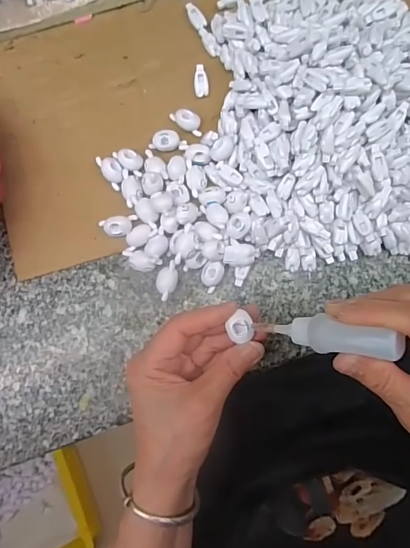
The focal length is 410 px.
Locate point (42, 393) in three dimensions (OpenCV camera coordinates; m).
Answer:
(-0.138, 0.099, 0.375)

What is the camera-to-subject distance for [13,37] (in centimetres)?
39.6

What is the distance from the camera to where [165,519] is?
285 mm

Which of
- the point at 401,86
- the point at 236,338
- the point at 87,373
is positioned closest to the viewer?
the point at 236,338

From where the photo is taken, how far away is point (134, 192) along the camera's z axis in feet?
1.18

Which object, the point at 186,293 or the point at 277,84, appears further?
the point at 186,293

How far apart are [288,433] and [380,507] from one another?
6.95 inches

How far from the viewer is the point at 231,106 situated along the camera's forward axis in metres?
0.36

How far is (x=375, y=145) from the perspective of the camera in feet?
1.06

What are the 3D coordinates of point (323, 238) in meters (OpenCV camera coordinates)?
(0.100, -0.032, 0.337)

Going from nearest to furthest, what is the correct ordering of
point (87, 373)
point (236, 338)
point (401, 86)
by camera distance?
point (236, 338), point (401, 86), point (87, 373)

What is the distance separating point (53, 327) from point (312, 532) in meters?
0.26

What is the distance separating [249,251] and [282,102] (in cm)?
13.0

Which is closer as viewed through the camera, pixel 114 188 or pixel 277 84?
pixel 277 84

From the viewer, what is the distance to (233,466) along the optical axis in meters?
0.42

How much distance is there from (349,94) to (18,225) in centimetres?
31.0

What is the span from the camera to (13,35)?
1.292ft

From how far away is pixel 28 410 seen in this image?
375 millimetres

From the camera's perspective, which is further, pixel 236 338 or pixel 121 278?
pixel 121 278

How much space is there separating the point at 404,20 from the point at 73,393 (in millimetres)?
444

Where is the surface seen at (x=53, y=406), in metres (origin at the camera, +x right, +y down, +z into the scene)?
(-0.127, 0.109, 0.374)

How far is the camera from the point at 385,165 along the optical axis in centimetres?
32.3

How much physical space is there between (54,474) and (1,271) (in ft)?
2.84
